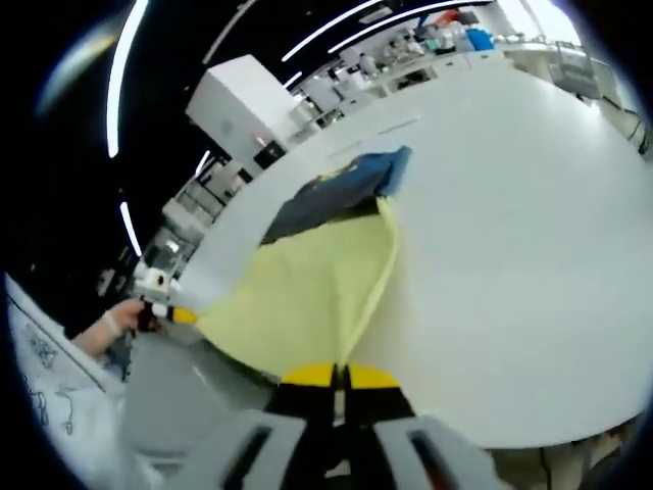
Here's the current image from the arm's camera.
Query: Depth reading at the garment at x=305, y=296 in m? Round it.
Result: It's about 0.23 m away.
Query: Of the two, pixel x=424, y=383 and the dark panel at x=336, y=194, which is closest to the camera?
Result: Pixel x=424, y=383 is closer to the camera.
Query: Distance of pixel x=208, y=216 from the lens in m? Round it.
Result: Looks like 5.54 m.
